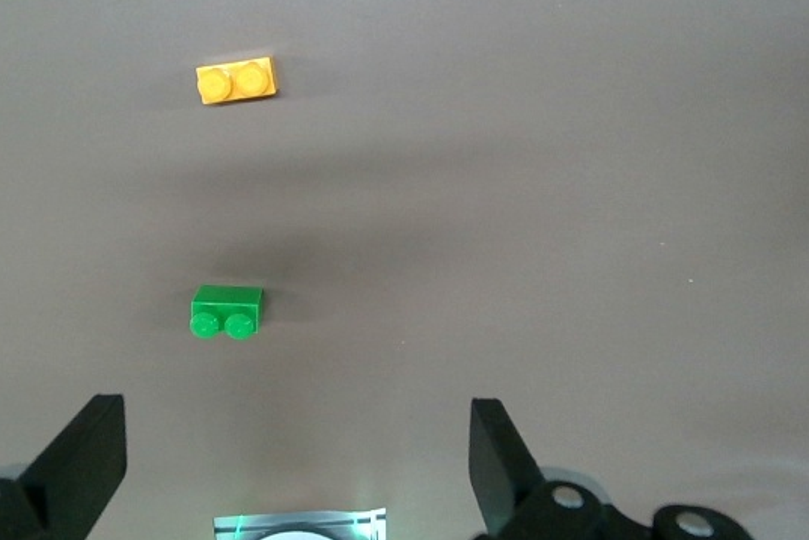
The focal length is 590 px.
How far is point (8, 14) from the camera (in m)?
0.500
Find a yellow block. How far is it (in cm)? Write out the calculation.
Position in the image: (237, 80)
Opposite edges: (197, 87), (275, 75)
Span in the image = √((275 - 197)² + (87 - 75)²) = 79 px
Actual span ≈ 6.4 cm
Depth = focal length × actual span / span in the image = 590 × 6.4 / 79 = 47.8 cm
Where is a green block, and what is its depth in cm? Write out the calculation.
Position in the image: (231, 309)
Opposite edges: (192, 310), (260, 313)
Span in the image = √((260 - 192)² + (313 - 310)²) = 68 px
Actual span ≈ 6.2 cm
Depth = focal length × actual span / span in the image = 590 × 6.2 / 68 = 53.8 cm
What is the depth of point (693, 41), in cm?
52.7
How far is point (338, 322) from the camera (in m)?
0.589
